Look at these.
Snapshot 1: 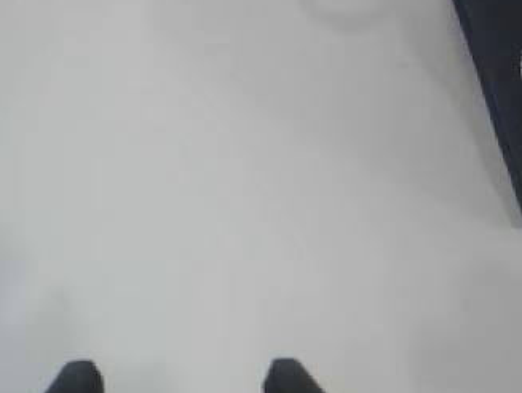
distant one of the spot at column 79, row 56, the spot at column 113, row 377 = The spot at column 79, row 56
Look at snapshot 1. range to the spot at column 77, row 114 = 17 inches
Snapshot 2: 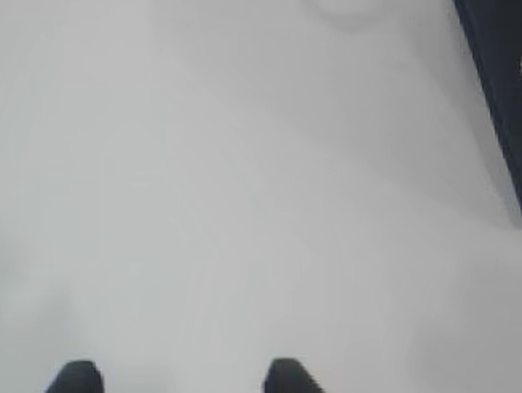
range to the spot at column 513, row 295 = 15 inches
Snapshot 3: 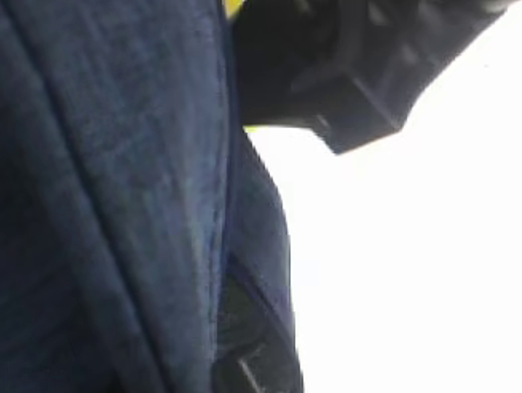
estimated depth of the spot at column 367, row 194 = 14 inches
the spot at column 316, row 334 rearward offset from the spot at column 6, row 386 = 9 inches
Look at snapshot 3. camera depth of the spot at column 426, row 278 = 14 inches
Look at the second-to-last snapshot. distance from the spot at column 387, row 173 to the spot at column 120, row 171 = 5 inches
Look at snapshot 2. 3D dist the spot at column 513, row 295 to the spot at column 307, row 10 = 9 inches
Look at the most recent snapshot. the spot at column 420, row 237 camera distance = 14 inches
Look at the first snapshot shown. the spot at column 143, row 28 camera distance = 19 inches
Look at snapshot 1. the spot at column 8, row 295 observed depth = 14 inches
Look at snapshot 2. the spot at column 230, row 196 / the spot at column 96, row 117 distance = 4 inches
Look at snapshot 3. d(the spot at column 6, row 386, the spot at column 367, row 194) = 10 inches
